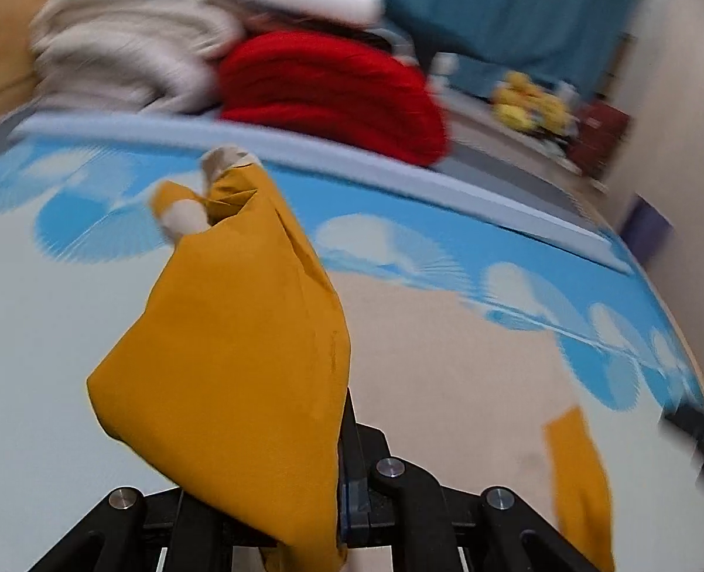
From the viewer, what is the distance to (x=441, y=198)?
0.771 m

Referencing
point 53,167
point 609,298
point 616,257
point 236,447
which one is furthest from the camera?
point 616,257

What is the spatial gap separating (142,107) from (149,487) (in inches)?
31.24

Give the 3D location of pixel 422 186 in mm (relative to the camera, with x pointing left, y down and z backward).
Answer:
(-162, -224, -776)

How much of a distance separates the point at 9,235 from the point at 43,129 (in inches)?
15.86

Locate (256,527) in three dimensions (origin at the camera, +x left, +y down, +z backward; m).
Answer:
(0.018, 0.048, -0.057)

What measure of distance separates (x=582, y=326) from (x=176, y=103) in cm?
98.3

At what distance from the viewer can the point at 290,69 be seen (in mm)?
660

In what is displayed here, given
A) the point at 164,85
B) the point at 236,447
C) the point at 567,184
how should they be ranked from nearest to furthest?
the point at 236,447
the point at 164,85
the point at 567,184

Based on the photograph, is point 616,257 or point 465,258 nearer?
point 465,258

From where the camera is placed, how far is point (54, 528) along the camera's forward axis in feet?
0.516

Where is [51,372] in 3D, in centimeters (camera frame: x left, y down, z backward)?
(29.2, 8.3, -25.1)

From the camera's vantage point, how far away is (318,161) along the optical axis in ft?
2.306

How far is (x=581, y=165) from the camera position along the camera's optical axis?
4.099 ft

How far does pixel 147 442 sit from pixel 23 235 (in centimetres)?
52.3

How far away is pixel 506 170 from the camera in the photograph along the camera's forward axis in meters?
1.205

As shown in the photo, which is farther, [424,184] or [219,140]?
[424,184]

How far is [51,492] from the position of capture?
17.8cm

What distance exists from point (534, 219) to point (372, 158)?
0.485 m

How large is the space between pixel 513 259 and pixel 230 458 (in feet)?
2.461

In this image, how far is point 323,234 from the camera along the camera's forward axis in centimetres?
55.9

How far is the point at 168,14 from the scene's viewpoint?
0.577 m
